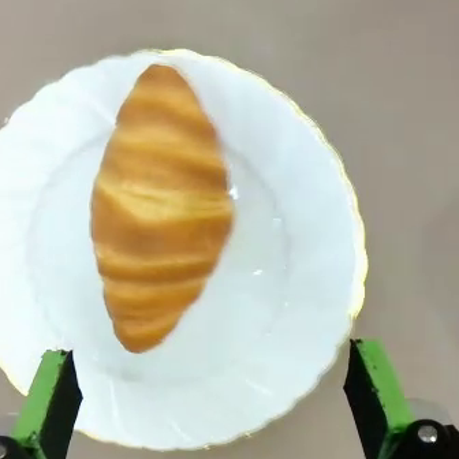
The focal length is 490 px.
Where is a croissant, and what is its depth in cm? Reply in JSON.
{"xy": [163, 209], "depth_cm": 21.6}
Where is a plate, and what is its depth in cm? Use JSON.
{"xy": [254, 346], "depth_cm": 26.3}
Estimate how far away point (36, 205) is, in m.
0.265
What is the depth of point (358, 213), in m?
0.263
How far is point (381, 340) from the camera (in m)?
0.270
